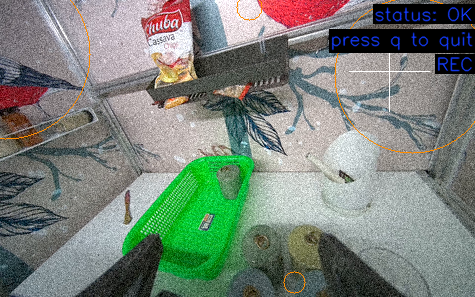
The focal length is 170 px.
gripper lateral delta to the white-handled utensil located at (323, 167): Right 21 cm
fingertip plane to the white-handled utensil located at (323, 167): 29 cm
